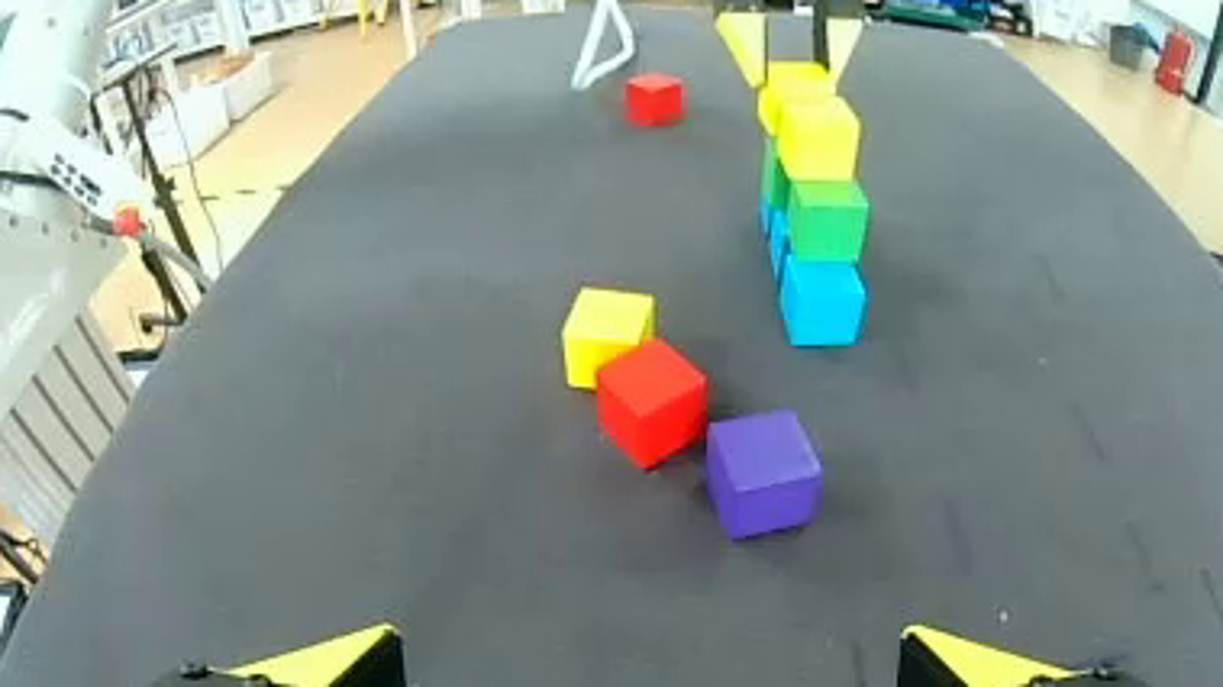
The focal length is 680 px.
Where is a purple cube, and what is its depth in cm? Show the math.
Location: (766, 472)
Edges: (754, 413), (774, 534)
Span in pixels = sqrt((774 - 754)**2 + (534 - 413)**2) = 123 px
True span ~ 4.2 cm
Distance from the camera = focal length * true span / span in pixels = 680 * 4.2 / 123 = 23.2 cm
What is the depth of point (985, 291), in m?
0.336
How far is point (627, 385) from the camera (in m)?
0.241
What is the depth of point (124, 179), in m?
0.441
